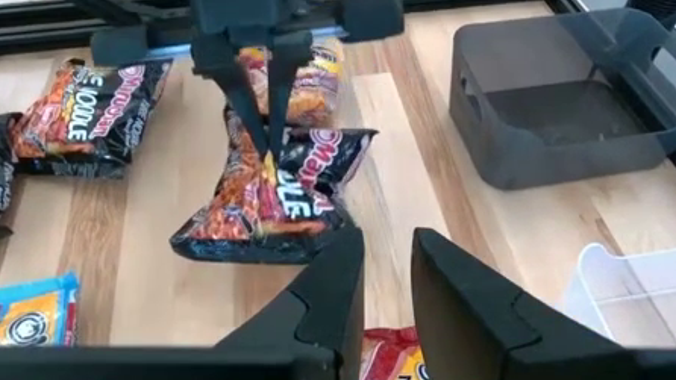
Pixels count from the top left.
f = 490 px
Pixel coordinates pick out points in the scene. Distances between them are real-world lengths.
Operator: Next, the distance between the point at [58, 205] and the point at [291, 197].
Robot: Close to 21.7 cm.
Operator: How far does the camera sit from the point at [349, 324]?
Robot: Somewhere near 6.7 cm.
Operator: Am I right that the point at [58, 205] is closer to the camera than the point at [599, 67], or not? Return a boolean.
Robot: True
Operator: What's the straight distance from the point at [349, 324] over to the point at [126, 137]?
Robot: Just about 40.4 cm.
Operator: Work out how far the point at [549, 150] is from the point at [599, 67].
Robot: My estimate is 18.3 cm.
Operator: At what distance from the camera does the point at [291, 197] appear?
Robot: It's roughly 33.9 cm from the lens.
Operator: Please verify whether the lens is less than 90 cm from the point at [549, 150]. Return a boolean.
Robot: True
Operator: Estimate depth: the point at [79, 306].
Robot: It's about 35.9 cm away.
